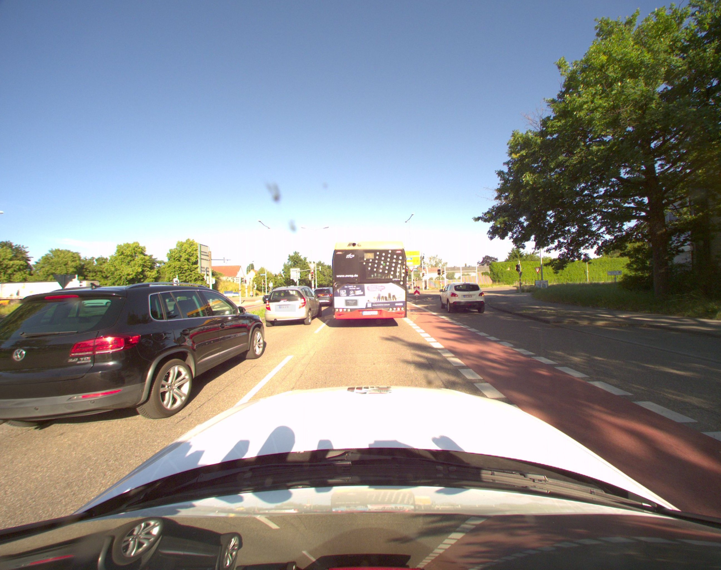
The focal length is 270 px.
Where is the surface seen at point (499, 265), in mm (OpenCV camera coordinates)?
(32388, -4283, 64929)

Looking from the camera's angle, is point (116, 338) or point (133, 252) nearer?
point (116, 338)

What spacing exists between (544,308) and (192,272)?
203ft

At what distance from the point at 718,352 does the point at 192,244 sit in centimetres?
6909

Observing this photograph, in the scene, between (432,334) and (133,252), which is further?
(133,252)

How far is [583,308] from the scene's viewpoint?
12.6 m

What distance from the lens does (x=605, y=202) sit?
37.8ft

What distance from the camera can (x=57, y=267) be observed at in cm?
5348

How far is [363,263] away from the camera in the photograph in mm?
9048

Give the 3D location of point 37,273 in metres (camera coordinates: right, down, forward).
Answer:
(-64.89, -2.00, 53.31)

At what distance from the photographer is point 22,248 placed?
199ft

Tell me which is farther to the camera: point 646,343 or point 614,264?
point 614,264

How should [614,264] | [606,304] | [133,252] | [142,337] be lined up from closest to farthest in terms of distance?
[142,337], [606,304], [133,252], [614,264]

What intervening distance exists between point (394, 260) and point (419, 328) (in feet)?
8.06

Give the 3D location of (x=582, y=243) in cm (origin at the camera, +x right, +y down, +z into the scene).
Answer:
(1267, -232, 1572)

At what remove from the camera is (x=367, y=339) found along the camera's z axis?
24.9 feet

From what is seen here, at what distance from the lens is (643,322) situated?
8.53m

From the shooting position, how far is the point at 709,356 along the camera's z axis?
5294 mm

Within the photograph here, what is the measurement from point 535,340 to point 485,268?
72677mm

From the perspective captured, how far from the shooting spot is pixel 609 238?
15199 mm

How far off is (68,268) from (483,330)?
7809 cm

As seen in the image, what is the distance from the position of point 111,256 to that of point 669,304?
78.0 metres

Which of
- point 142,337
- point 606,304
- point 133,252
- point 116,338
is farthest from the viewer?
point 133,252
